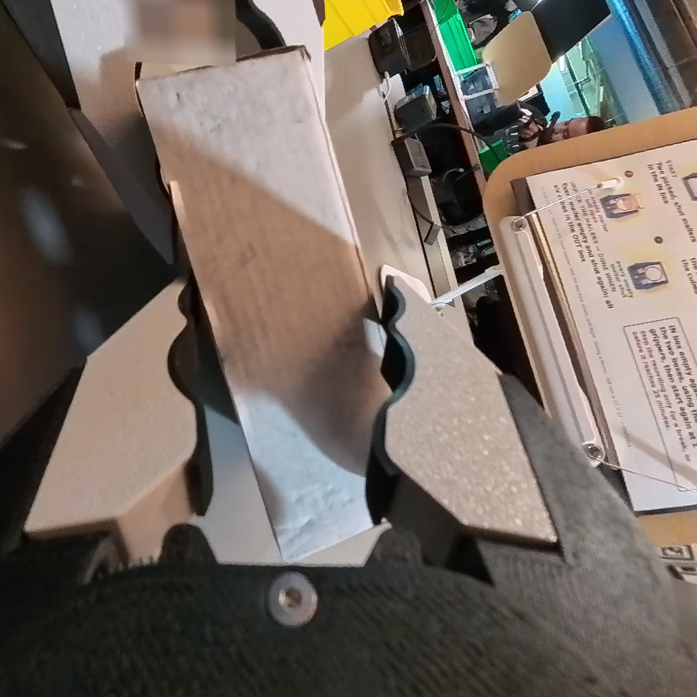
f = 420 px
Q1. Find the depth of pixel (637,118). No need to be exact.
A1. about 519 centimeters

Q2. How far do you reckon pixel (284,396) is from pixel (560,203)? No need to be exact.
A2. about 36 centimeters

Q3. I wonder if pixel (48,139) is further away from the camera than pixel (284,396).
A3. yes

Q4. Let me check the distance from pixel (637,118) to pixel (584,573). No need to be exact.
A4. about 667 centimeters

Q5. Which one's nearer, pixel (560,203) or pixel (268,502)?
A5. pixel (268,502)

Q6. I'd like the distance from the camera to pixel (584,573). No need to be exact.
A6. about 6 centimeters

